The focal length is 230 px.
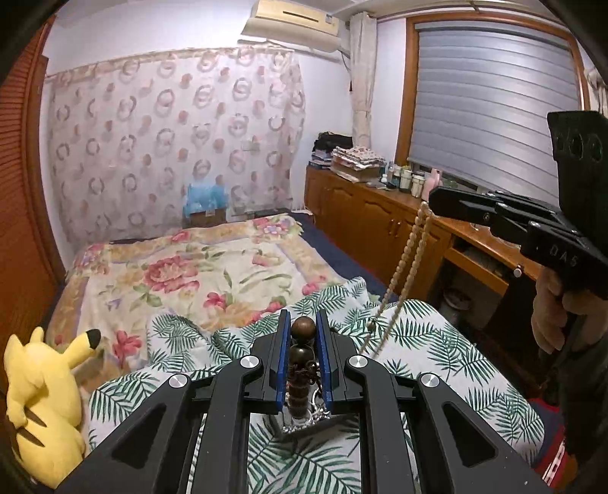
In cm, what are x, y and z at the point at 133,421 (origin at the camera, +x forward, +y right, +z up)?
(4.3, -5.1, -4.9)

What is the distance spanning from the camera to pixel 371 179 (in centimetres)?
168.8

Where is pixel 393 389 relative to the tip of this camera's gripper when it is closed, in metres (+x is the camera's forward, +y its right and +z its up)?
(-0.067, 0.029, -0.008)

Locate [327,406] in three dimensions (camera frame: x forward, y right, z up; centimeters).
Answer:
(6.7, 0.8, -4.9)

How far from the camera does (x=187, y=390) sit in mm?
62

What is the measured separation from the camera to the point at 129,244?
3.424 ft

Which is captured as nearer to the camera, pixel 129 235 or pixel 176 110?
pixel 176 110

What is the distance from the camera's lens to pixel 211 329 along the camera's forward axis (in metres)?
0.690

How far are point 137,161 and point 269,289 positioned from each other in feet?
4.994

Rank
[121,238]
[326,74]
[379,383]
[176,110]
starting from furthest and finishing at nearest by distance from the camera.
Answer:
[326,74] → [121,238] → [176,110] → [379,383]

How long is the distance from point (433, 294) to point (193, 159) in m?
2.024

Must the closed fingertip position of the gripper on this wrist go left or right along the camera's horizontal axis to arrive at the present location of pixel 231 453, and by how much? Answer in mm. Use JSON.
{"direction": "left", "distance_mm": 18}

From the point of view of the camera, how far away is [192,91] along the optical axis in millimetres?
1316

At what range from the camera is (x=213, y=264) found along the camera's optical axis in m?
1.026

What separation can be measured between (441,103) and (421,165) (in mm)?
578

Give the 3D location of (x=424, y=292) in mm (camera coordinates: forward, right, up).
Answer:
(1297, 744, -207)

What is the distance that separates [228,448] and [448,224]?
136.4 cm

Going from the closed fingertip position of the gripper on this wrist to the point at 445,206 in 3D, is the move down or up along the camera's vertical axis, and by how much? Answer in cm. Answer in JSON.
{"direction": "up", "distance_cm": 6.8}

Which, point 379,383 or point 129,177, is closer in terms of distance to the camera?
point 379,383

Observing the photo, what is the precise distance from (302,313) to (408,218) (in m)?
0.959

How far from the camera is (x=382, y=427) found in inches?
1.91

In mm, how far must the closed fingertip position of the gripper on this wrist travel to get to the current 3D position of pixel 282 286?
803

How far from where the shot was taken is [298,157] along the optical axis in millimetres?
2072

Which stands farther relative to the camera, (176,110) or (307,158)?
(307,158)

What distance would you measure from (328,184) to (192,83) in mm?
1458

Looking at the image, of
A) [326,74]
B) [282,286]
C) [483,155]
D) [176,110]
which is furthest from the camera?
[326,74]

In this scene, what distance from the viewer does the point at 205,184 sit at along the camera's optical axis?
1.779m
